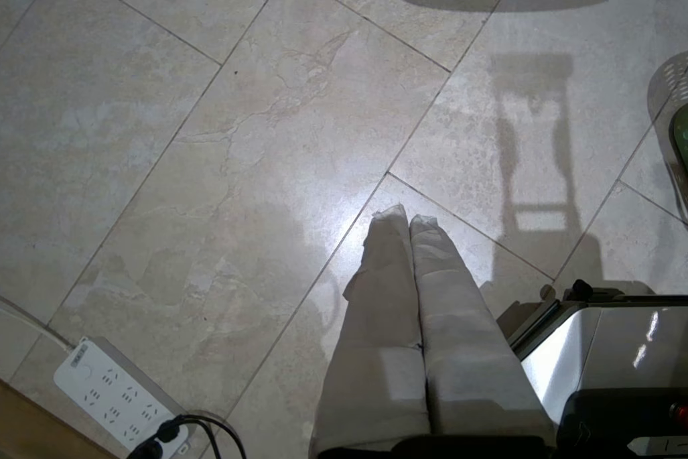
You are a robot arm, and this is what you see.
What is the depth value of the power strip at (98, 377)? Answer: Approx. 68.4 cm
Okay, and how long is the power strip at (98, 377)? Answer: Approx. 18.3 cm
